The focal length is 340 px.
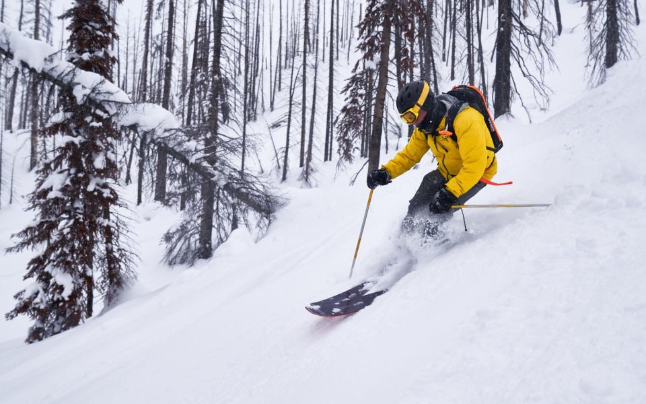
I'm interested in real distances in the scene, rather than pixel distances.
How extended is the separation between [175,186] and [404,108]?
7.32m

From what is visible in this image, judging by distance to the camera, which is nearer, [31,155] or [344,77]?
[31,155]

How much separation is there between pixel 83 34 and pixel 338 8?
27.4 m

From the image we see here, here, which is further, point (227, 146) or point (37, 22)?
point (37, 22)

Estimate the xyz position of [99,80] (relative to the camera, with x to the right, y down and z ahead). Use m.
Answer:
(-4.93, -2.69, 7.54)

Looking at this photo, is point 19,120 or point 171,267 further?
point 19,120

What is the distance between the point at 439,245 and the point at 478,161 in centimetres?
114

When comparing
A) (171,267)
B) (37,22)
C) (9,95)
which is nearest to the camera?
(171,267)

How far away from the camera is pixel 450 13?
19.2m

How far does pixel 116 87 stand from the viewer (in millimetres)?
7633

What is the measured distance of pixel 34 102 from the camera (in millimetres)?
7273

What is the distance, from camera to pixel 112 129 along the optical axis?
8.28 m

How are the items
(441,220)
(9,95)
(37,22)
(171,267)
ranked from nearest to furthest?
(441,220) → (171,267) → (37,22) → (9,95)

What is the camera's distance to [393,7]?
9.40 metres

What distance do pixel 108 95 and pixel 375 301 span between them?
7.35m

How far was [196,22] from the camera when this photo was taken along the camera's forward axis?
14.1 metres

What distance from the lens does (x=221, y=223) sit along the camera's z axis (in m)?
10.5

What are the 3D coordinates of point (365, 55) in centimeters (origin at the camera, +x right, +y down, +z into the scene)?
(144, -501, 1167)

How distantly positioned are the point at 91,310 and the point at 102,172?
159 inches

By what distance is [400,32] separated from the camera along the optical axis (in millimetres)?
10664

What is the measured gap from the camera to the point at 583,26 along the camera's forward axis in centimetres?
3195

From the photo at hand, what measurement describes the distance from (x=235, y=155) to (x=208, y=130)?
97 cm

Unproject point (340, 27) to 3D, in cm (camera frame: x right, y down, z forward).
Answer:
(316, -3218, 6284)
